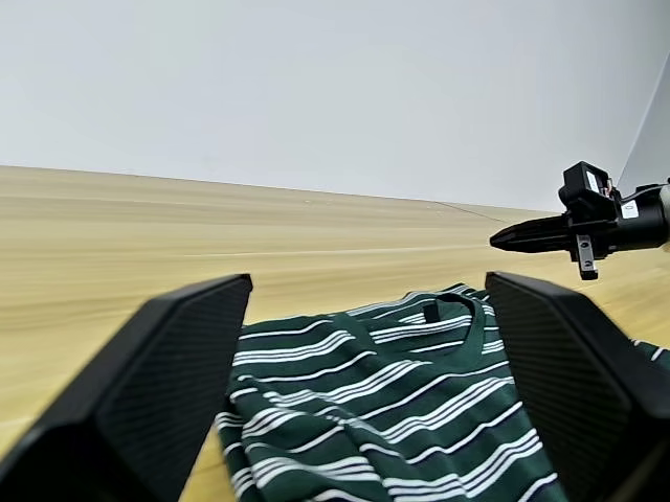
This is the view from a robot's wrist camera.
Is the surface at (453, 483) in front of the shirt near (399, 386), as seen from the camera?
Yes.

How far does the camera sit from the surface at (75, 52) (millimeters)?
Estimated at 438 millimeters.

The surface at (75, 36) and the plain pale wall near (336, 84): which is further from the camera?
The plain pale wall near (336, 84) lies farther out.

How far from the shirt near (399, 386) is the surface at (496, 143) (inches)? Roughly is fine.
Looks like 34 inches.

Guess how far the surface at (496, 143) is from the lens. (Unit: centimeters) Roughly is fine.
87 centimeters.

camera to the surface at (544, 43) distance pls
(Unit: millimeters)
I'd say 801 millimeters.

